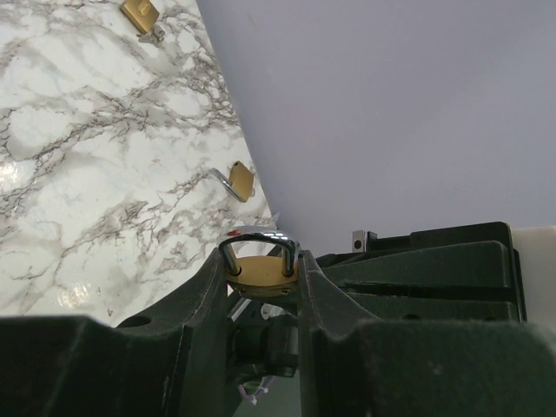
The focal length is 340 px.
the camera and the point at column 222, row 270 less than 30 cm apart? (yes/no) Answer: yes
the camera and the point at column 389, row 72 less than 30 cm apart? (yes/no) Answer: no
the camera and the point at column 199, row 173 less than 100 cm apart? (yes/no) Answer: yes
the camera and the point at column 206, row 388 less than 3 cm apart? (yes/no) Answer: no
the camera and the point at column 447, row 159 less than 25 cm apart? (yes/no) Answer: no
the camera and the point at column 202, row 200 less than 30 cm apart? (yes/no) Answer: no
